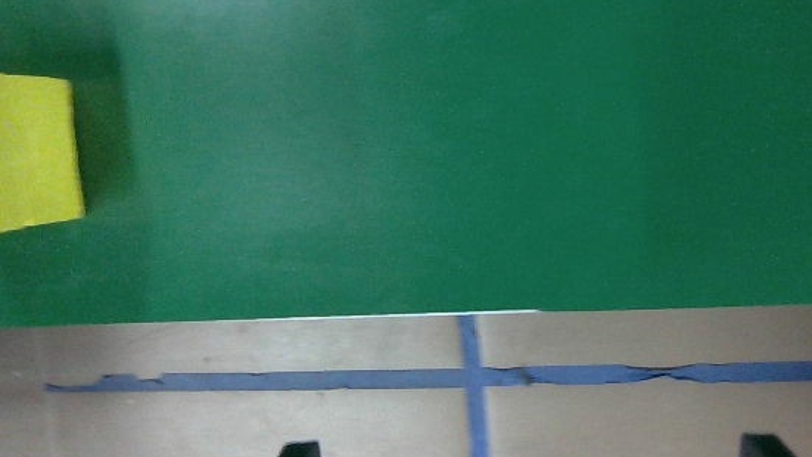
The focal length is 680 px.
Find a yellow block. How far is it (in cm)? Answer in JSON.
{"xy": [40, 187], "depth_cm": 27.7}
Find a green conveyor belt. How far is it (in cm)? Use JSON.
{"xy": [672, 106], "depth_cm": 25.3}
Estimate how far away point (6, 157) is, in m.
0.26
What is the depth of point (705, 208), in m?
0.25
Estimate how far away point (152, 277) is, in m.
0.29
